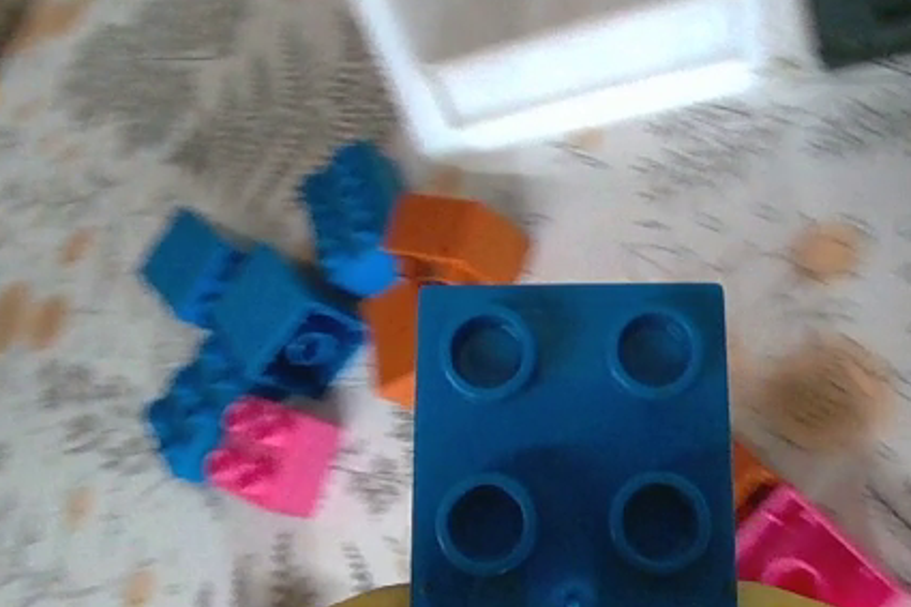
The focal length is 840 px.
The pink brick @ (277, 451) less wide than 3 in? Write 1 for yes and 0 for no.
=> 1
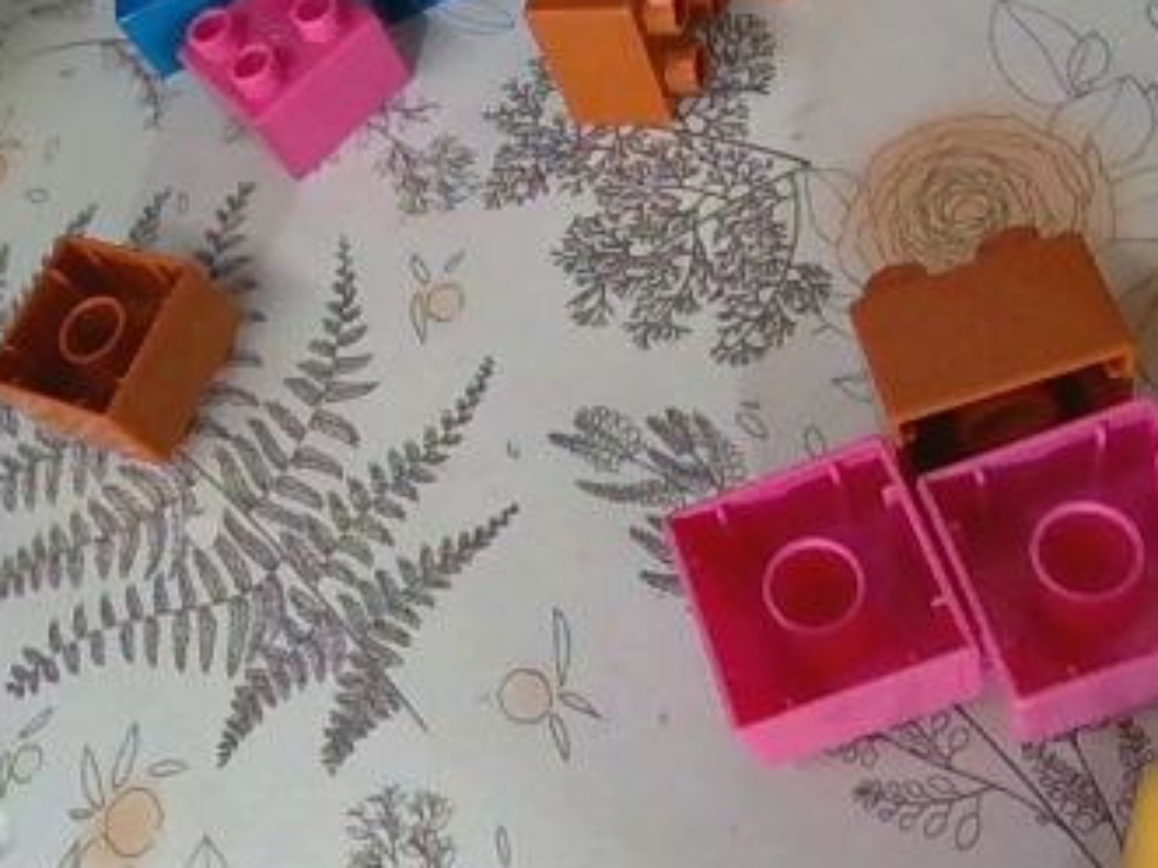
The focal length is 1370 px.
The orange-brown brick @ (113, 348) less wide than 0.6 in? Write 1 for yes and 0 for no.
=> 0
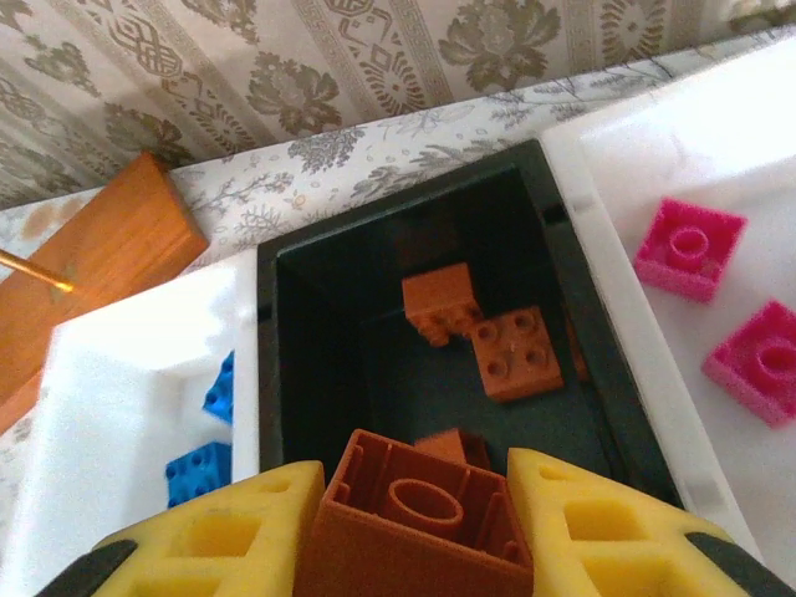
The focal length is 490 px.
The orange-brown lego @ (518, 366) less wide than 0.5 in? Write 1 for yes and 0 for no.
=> 0
